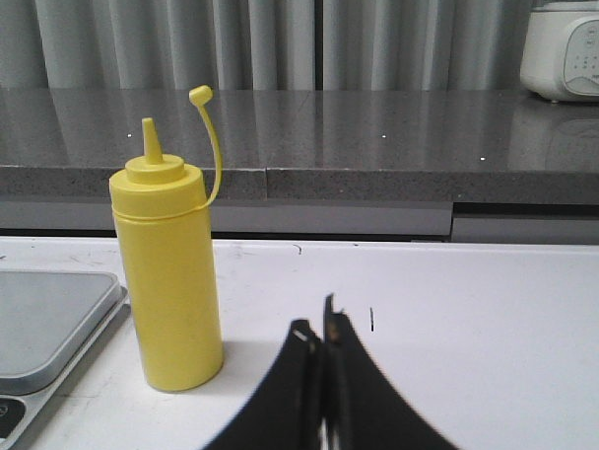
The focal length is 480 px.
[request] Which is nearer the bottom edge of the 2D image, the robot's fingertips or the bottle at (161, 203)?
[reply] the robot's fingertips
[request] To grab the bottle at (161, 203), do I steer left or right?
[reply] left
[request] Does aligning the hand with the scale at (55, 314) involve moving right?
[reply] no
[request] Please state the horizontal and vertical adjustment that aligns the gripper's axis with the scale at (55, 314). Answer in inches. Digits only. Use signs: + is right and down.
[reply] (-8.6, 5.6)
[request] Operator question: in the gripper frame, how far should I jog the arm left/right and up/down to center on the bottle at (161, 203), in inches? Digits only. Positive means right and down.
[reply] (-4.0, 1.1)
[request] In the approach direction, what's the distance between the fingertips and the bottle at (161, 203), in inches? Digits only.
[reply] 7.8
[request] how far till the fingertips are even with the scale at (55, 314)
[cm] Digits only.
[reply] 25.3
